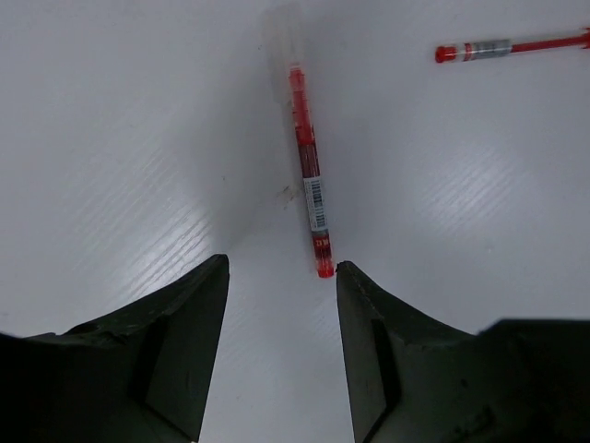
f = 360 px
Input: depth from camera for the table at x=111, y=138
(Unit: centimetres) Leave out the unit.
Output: 18.6
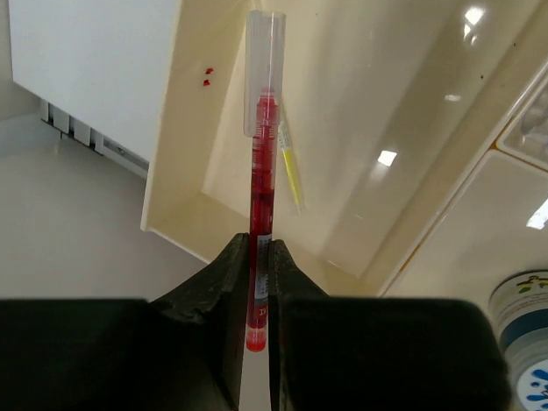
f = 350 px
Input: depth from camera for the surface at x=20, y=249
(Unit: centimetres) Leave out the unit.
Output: 26.3
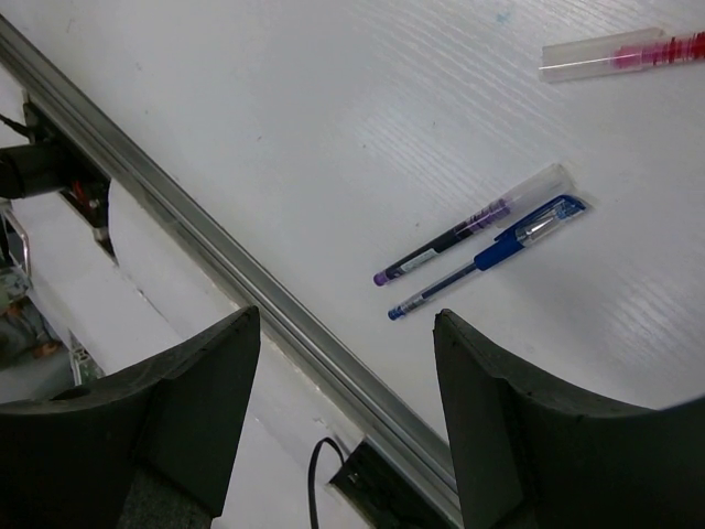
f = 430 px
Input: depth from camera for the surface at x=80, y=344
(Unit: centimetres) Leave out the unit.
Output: 88.1
